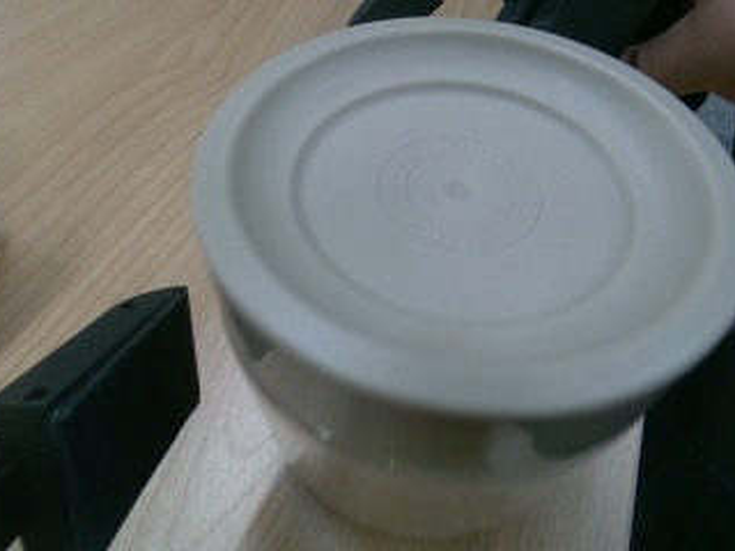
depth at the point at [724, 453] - 0.071m
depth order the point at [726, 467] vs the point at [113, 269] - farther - The point at [113, 269]
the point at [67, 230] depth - 0.179m
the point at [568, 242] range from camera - 0.071m
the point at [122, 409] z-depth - 0.069m
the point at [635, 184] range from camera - 0.076m
